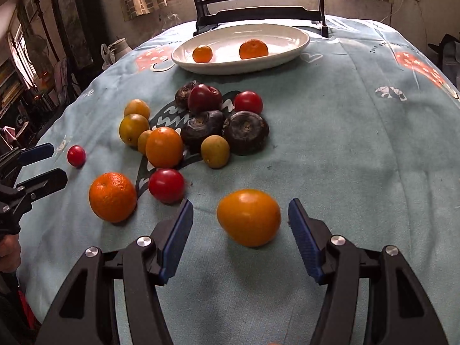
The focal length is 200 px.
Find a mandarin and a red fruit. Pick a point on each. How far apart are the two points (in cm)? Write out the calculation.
Mandarin: pixel (113, 196), depth ~ 13.0 cm
Red fruit: pixel (165, 184), depth ~ 14.5 cm
Offset across the image ~ 4.5 cm
Depth offset = 14.5 - 13.0 = 1.5 cm
Distance = sqrt(offset across the image**2 + depth offset**2) = sqrt(4.5**2 + 1.5**2) = 4.7 cm
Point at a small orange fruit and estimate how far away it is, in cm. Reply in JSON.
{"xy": [249, 216], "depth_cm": 11.0}
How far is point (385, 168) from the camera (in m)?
0.14
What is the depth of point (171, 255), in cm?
7.5
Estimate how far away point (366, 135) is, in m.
0.16
